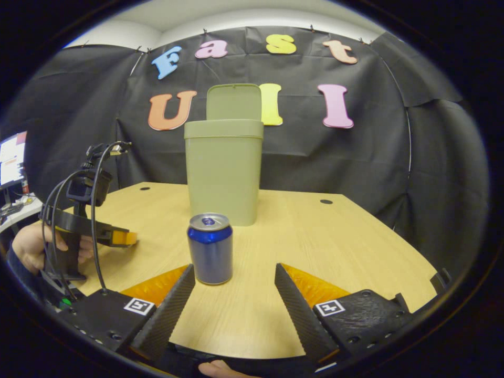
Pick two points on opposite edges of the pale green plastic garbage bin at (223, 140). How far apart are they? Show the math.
Actual size ≈ 18.5 cm
Edge pixels: (186, 154), (261, 154)
Size in pixels = 261 − 186 = 75 px
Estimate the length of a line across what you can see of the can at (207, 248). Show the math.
Actual size ≈ 5.9 cm
Edge pixels: (189, 248), (232, 248)
Size in pixels = 232 − 189 = 43 px
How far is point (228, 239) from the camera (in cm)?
22.1
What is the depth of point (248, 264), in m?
0.286
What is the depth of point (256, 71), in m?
0.709
